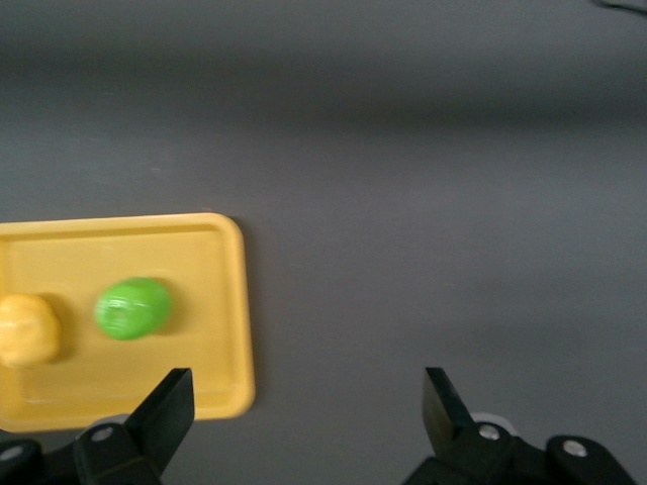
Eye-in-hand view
Give an estimate of the distance between the tray @ 121,248 and the spot @ 26,329.

Taking depth into account, the tray @ 121,248 and the spot @ 26,329 are 0.137 m apart.

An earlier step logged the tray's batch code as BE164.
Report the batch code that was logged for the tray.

BE164

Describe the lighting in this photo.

The lighting is soft and rather dim, with a darker shadowy band across the upper part of the surface.

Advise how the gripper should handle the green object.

Close the jaws gently around its sides, since it is rounded and could roll.

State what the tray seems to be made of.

The tray seems to be made of smooth, molded plastic.

is the camera less than 0.3 m away from the tray @ 121,248
Answer yes or no.

No.

